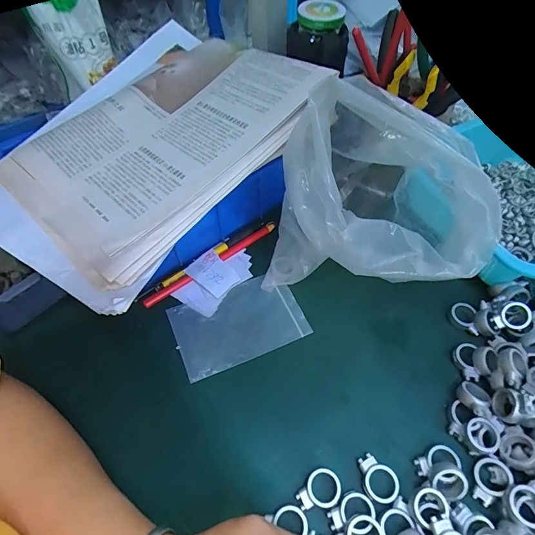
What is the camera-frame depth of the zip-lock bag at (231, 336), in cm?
35.5
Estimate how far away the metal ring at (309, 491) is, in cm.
27.4
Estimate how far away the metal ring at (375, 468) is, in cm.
27.9
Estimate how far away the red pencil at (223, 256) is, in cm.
38.9
